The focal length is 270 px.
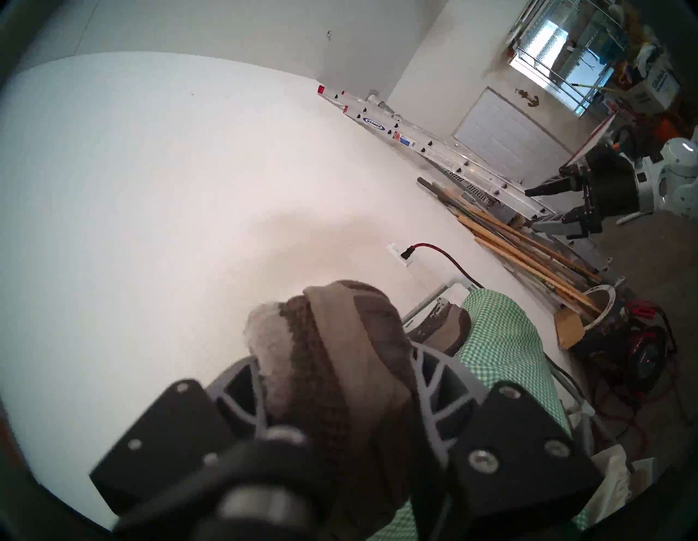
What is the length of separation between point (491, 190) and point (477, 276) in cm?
85.9

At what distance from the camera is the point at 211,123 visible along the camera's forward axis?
3.388ft

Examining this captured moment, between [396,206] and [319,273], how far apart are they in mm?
744

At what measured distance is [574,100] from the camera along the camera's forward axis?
2527 mm

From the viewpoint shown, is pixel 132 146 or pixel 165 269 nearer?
pixel 165 269

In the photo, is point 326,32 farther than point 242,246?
Yes

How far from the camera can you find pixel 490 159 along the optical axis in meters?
3.46

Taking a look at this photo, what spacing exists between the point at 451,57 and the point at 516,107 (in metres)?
1.10

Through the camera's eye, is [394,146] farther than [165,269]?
Yes

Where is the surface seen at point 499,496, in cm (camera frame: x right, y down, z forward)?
(3.2, 4.7, 4.5)

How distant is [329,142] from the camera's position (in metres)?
1.49

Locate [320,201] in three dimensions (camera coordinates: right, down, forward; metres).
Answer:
(-0.101, -0.261, 1.009)

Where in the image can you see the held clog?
(341, 348)

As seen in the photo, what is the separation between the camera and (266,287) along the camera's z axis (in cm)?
63.0

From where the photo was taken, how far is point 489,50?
2.89 meters

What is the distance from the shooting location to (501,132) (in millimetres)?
3255

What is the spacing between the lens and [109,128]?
71.5 centimetres

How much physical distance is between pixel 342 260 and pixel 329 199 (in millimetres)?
332
